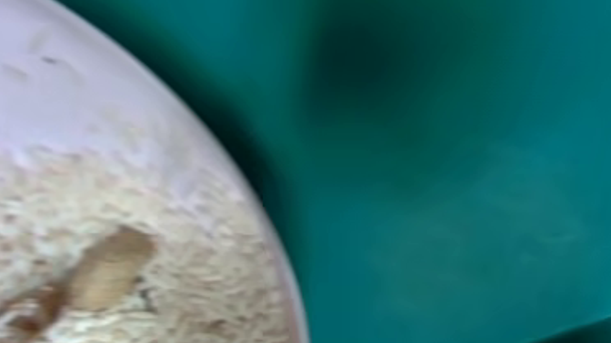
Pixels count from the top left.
Which one is farther, camera-wise: the spot at pixel (460, 233) or the spot at pixel (587, 17)?
(a) the spot at pixel (460, 233)
(b) the spot at pixel (587, 17)
=> (a)
The spot at pixel (153, 320) from the spot at pixel (436, 10), distance?
(a) 0.05 meters
(b) 0.10 meters
=> (b)
Say the depth of the spot at pixel (436, 10).
(a) 0.11 meters
(b) 0.22 meters
(c) 0.06 meters
=> (a)
distance from camera to the spot at pixel (353, 145)?
(a) 0.29 meters
(b) 0.19 meters
(c) 0.13 meters
=> (c)
